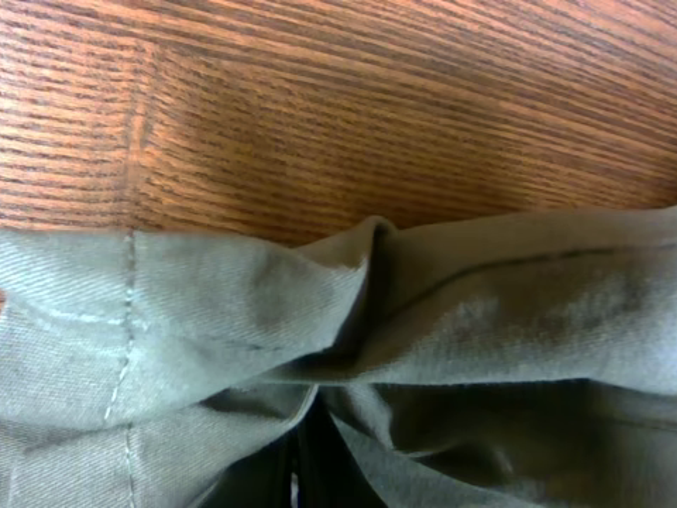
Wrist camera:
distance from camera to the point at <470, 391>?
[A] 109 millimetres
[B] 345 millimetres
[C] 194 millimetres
A
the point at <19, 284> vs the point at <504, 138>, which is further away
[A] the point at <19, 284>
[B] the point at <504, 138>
B
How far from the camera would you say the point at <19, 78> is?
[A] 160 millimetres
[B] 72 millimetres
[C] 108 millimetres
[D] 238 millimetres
B
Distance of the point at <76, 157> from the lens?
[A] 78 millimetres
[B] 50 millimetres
A
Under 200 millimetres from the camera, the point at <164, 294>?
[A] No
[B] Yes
B
